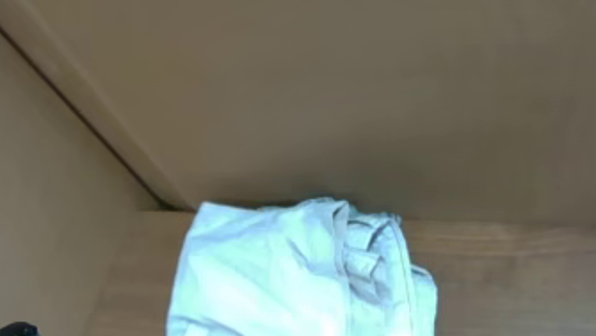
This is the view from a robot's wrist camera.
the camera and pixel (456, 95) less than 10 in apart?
No.

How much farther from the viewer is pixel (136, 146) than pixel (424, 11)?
About 10.7 in.

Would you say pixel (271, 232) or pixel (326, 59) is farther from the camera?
Pixel (271, 232).

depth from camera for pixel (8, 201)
About 23.7 in.

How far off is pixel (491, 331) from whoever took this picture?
About 23.5 in.

